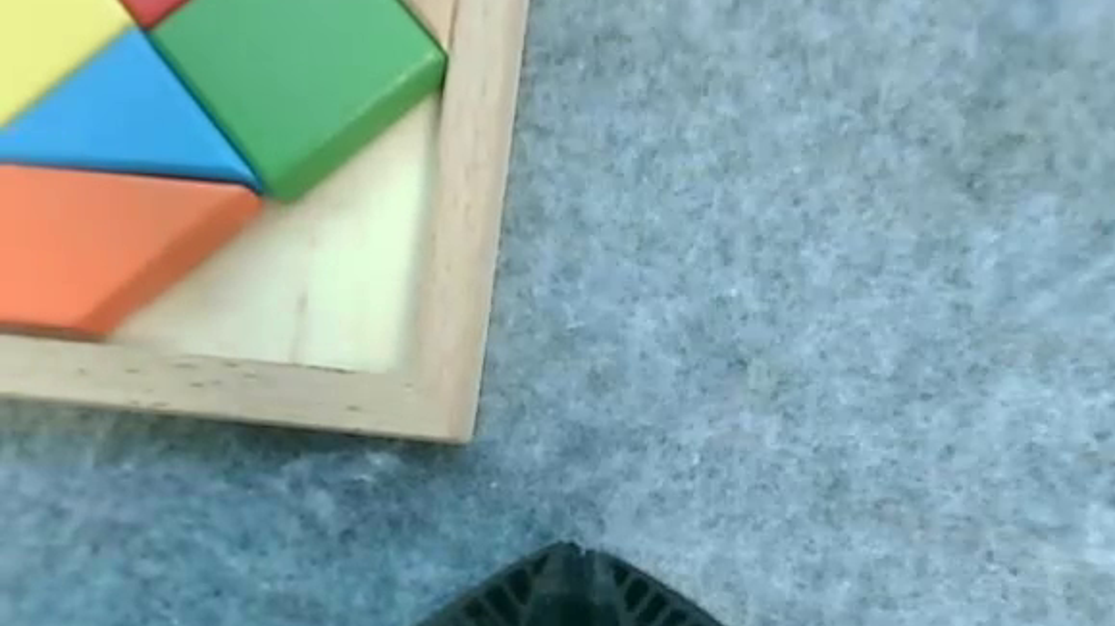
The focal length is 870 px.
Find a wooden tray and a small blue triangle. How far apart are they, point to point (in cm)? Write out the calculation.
Wooden tray: pixel (339, 318), depth ≈ 14.1 cm
Small blue triangle: pixel (122, 116), depth ≈ 13.8 cm
Offset across the image ≈ 4.6 cm
Depth offset = 14.1 - 13.8 = 0.3 cm
Distance = √(offset across the image² + depth offset²) = √(4.6² + 0.3²) = 4.6 cm
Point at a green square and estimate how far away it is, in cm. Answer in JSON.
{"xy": [301, 52], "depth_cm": 13.8}
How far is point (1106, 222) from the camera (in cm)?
14.0
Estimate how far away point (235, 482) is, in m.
0.14
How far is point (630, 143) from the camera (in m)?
0.14
